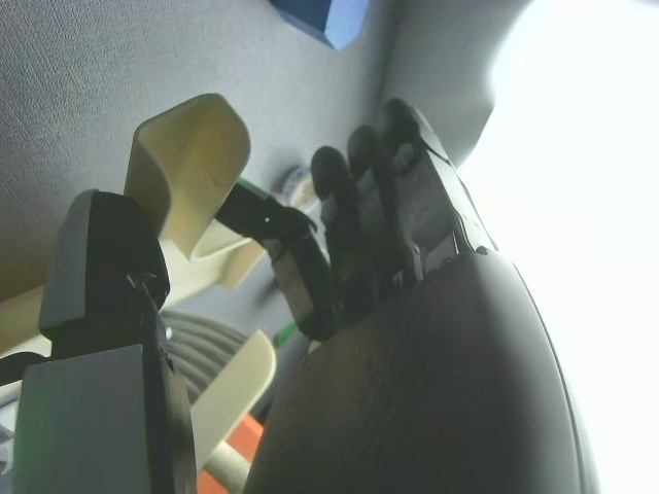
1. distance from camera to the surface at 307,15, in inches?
6 inches
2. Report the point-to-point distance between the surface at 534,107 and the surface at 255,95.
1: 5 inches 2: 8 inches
2: 8 inches
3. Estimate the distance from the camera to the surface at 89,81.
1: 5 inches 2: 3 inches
1: 5 inches
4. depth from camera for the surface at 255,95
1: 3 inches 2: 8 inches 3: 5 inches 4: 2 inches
2: 8 inches
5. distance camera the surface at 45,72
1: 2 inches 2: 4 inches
2: 4 inches
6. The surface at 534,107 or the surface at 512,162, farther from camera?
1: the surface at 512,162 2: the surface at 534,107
1: the surface at 512,162
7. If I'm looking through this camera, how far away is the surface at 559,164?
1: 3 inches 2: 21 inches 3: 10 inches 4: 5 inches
3: 10 inches
